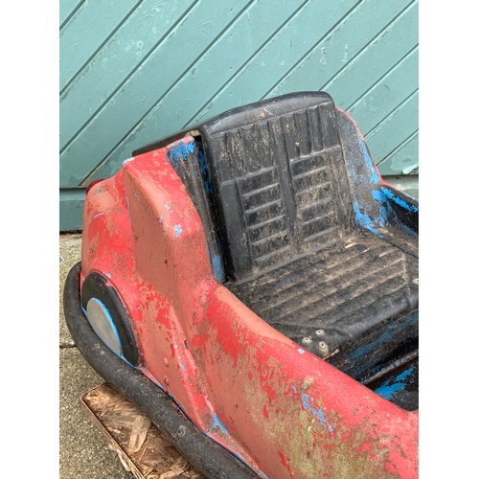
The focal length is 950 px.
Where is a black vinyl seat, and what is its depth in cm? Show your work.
Location: (307, 230)
Endpoints: (229, 112), (393, 362)
Apparent span = sqrt((393 - 229)^2 + (362 - 112)^2) = 299 px
Physical span ≈ 68.5 cm
Depth = focal length * physical span / apparent span = 950 * 68.5 / 299 = 217.6 cm
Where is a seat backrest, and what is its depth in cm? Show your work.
Location: (277, 180)
Endpoints: (269, 268), (285, 96)
Apparent span = sqrt((285 - 269)^2 + (268 - 96)^2) = 173 px
Physical span ≈ 40.1 cm
Depth = focal length * physical span / apparent span = 950 * 40.1 / 173 = 220.2 cm
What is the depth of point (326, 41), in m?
2.894
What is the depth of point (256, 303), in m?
2.103
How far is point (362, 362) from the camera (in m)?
2.047
